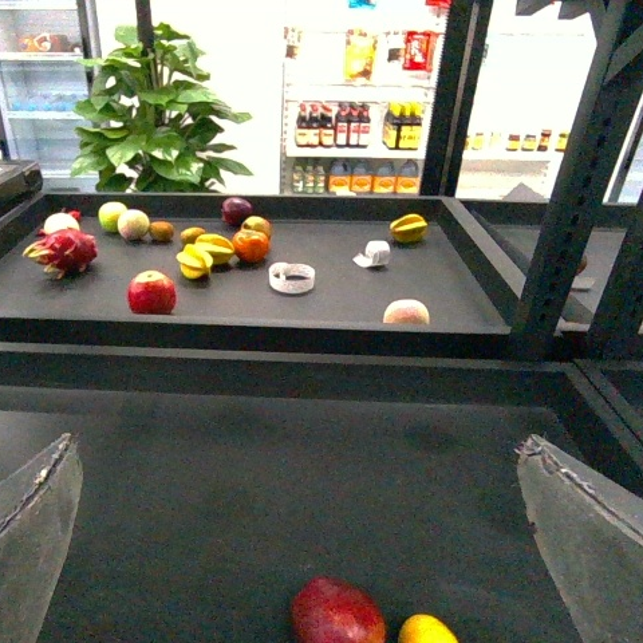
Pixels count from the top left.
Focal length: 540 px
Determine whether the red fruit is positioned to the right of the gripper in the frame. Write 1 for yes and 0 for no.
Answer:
1
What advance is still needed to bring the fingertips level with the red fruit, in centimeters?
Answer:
20.8 cm.
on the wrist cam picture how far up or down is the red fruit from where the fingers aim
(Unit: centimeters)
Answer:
39.0 cm down.
